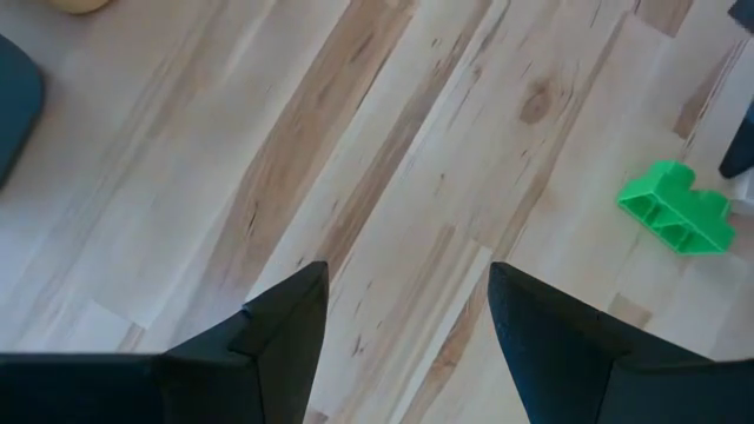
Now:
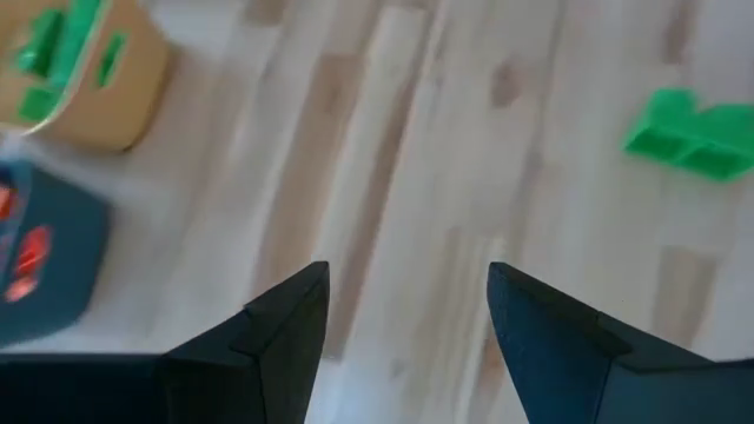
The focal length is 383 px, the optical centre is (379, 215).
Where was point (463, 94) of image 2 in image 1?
[496, 95]
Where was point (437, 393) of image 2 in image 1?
[390, 377]
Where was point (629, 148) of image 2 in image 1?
[621, 202]
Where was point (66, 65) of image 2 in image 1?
out of view
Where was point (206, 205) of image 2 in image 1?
[183, 119]
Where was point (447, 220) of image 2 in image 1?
[444, 217]
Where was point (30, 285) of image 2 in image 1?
out of view
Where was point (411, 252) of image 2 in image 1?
[402, 238]
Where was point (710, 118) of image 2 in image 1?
[698, 202]
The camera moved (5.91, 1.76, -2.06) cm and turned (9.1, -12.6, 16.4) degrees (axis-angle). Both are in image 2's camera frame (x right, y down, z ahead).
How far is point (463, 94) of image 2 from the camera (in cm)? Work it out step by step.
Match in image 1: (496, 95)
Lens distortion: small
With the camera's turn undone = (496, 95) rotated by (-9.1, 12.6, -16.4) degrees = (554, 110)
Shift in x = 554 - 463 = 91 px
Pixels from centre = 554 - 379 = 175 px
Depth = (focal length · move right - pixels from centre · move ahead) / shift = (383 · 5.91 - 175 · (-2.06)) / 91 = (2263.53 - (-360.5)) / 91 = 2624.03 / 91 = 28.8 cm
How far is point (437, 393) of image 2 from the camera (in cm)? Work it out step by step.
Match in image 1: (390, 377)
Lens distortion: small
With the camera's turn undone = (390, 377) rotated by (-9.1, 12.6, -16.4) degrees = (542, 440)
Shift in x = 542 - 437 = 105 px
Pixels from centre = 542 - 379 = 163 px
Depth = (focal length · move right - pixels from centre · move ahead) / shift = (383 · 5.91 - 163 · (-2.06)) / 105 = (2263.53 - (-335.78)) / 105 = 2599.31 / 105 = 24.8 cm
